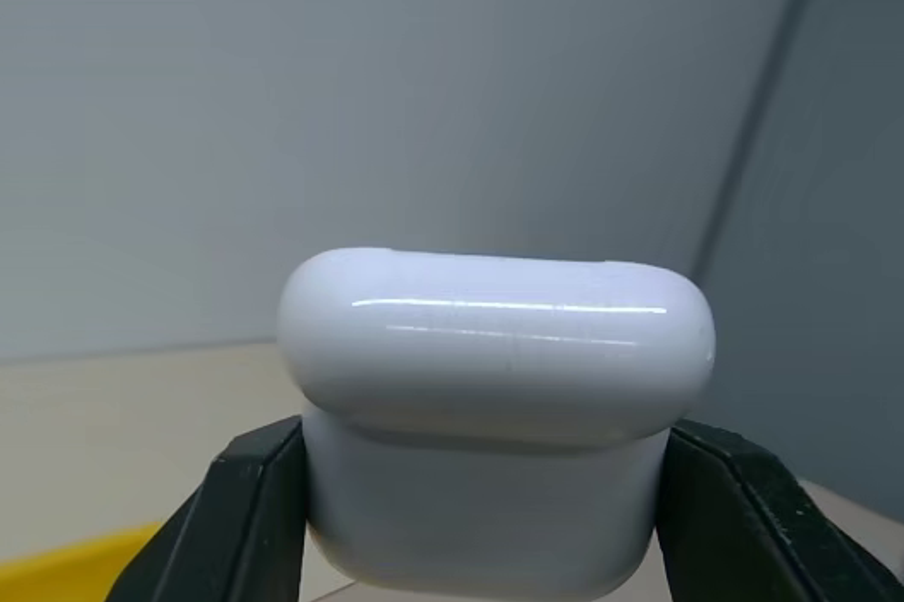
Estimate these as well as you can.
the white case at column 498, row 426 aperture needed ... 5 centimetres
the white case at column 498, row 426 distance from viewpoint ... 8 centimetres
